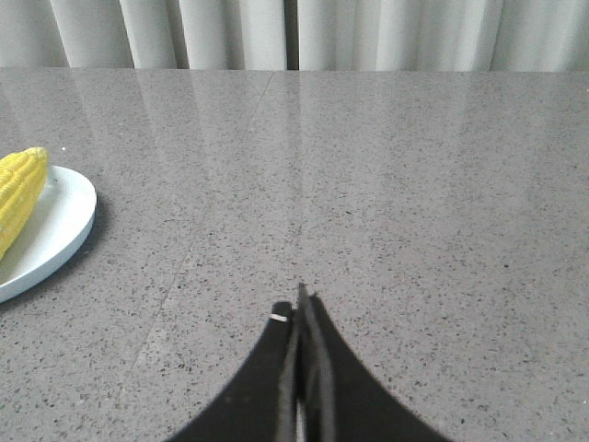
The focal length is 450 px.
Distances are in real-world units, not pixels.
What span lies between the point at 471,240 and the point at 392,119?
228 mm

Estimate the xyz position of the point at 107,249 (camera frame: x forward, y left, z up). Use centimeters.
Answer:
(36.1, 14.6, -3.1)

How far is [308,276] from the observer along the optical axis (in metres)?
0.327

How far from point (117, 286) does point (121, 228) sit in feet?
0.232

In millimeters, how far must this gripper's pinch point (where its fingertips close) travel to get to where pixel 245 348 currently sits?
173

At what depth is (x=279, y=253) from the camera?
0.348 metres

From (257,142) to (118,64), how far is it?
380 mm

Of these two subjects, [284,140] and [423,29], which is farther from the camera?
[423,29]

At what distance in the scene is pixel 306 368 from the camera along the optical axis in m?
0.088

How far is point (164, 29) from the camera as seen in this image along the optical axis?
2.295ft

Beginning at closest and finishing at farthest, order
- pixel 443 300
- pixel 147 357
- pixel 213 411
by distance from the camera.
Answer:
pixel 213 411 < pixel 147 357 < pixel 443 300

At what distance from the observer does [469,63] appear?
66.2cm

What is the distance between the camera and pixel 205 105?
591 millimetres

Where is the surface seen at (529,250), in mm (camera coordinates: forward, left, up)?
(343, -178, -30)

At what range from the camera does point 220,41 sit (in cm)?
70.2

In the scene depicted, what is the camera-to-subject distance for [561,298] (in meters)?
0.303

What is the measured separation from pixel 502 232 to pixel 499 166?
0.351 feet

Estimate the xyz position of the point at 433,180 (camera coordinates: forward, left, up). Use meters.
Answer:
(0.425, -0.133, 0.027)

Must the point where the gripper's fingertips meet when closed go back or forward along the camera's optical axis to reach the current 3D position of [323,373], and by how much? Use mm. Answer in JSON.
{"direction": "back", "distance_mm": 37}

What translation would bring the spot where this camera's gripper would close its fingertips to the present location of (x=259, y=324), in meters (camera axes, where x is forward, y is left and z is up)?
(0.176, 0.024, -0.042)

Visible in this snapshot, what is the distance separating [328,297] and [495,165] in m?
0.243

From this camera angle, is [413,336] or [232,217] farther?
[232,217]

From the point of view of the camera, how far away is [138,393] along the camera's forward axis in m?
0.257

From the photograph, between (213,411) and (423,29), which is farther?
(423,29)

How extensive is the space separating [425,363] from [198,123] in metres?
0.391

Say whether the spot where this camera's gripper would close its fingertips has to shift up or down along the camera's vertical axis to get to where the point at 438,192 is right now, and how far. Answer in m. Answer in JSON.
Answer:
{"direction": "up", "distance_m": 0.048}

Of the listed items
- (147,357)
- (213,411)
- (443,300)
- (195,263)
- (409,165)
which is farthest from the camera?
(409,165)
